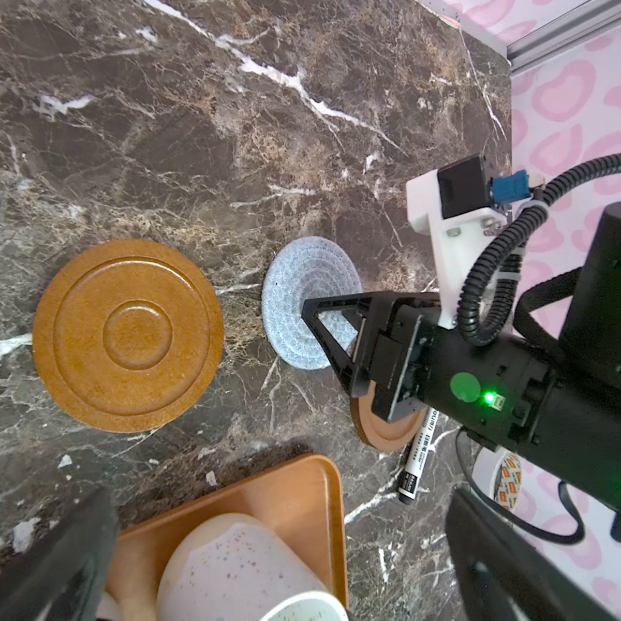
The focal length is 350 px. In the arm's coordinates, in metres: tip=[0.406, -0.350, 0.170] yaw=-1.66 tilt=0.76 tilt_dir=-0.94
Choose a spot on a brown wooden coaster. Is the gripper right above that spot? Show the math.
Brown wooden coaster: pixel (127, 330)
Going straight down, the gripper lands at: (141, 398)
Offset right in the image ≈ -0.009 m
Offset up in the image ≈ 0.039 m
Image right, in the arm's axes = (cos(yaw), sin(yaw)) = (cos(-1.66), sin(-1.66)) = (-0.089, -0.996)
Image up, in the arm's axes = (-sin(yaw), cos(yaw)) = (0.996, -0.089)
Move = offset right · image right + offset up · image up = -0.009 · (-0.089, -0.996) + 0.039 · (0.996, -0.089) = (0.040, 0.005) m
Target = tip + move = (0.406, -0.350) + (0.040, 0.005) = (0.446, -0.345) m
Distance to move = √(0.040² + 0.005²) = 0.040 m
Lined up (within 0.02 m)? 0.040 ≥ 0.02, so no
